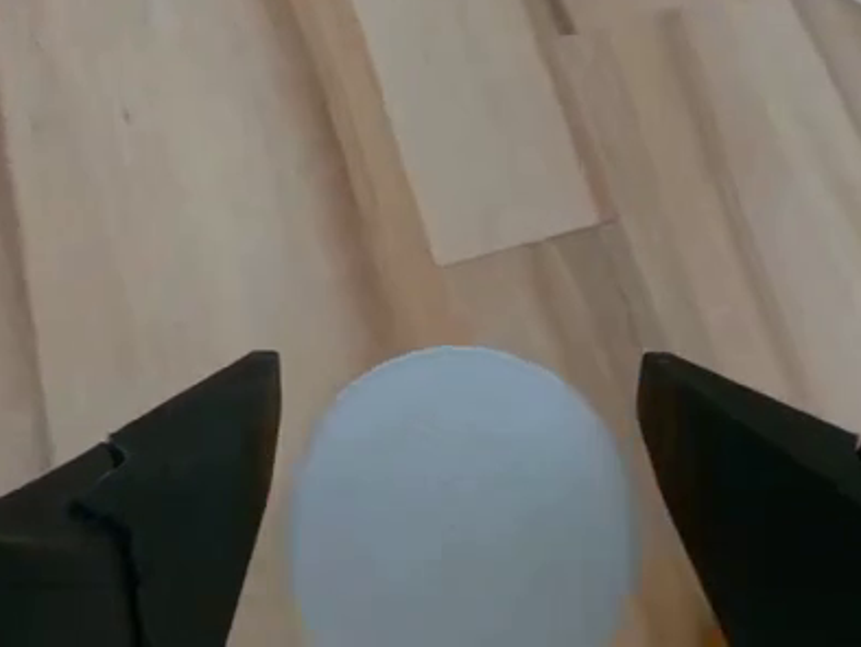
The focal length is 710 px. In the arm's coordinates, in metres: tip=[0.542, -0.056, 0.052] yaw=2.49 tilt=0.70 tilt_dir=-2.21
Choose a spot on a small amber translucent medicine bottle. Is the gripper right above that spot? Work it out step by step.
Small amber translucent medicine bottle: at (462, 497)
Going straight down, the gripper lands at: (469, 377)
Error right in the image: about -0.003 m
Error up in the image: about -0.017 m
Image right, in the arm's axes = (cos(yaw), sin(yaw)) = (cos(2.49), sin(2.49)) = (-0.795, 0.606)
Image up, in the arm's axes = (-sin(yaw), cos(yaw)) = (-0.606, -0.795)
Move = error right * image right + error up * image up = -0.003 * (-0.795, 0.606) + (-0.017) * (-0.606, -0.795) = (0.013, 0.012) m
Target = tip + move = (0.542, -0.056) + (0.013, 0.012) = (0.555, -0.044) m
Distance to move = sqrt(0.013^2 + 0.012^2) = 0.018 m
Lined up (within 0.02 m)? 0.018 < 0.02, so yes
